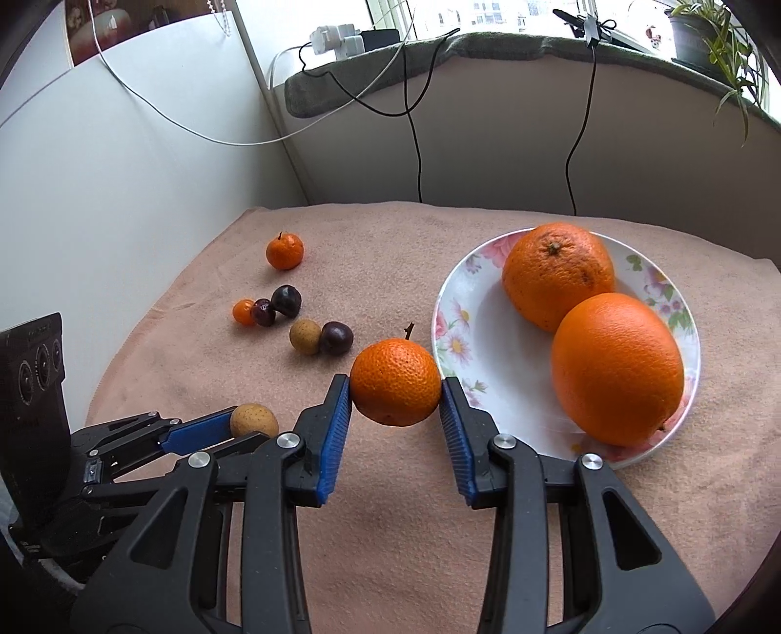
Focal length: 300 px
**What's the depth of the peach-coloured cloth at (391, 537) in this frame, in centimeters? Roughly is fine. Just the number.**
12

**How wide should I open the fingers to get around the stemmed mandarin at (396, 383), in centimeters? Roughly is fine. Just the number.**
3

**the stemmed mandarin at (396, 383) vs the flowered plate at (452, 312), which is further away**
flowered plate

